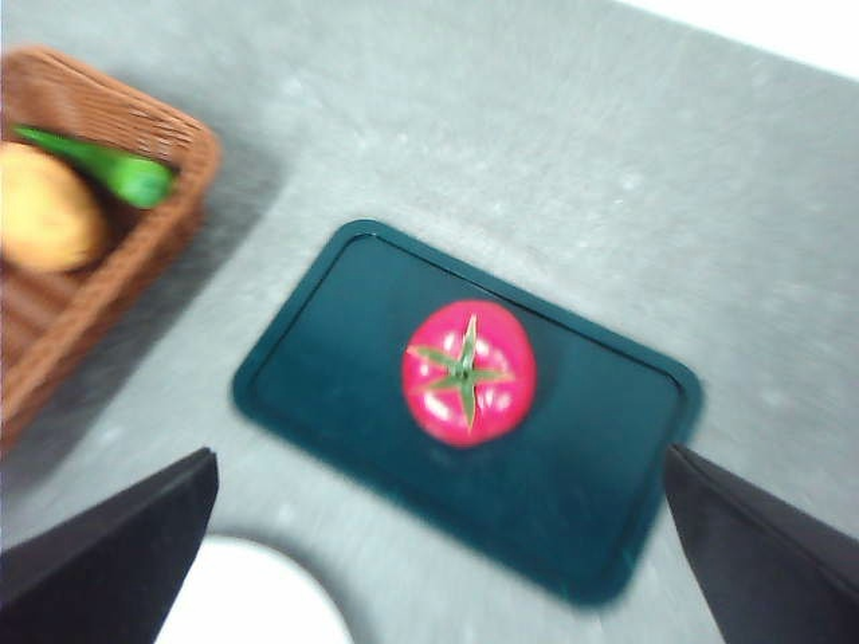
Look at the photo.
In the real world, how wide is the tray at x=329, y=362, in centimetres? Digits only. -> 15.4
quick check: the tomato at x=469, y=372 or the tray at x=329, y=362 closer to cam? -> tomato
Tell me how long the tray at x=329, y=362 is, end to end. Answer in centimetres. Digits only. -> 26.3
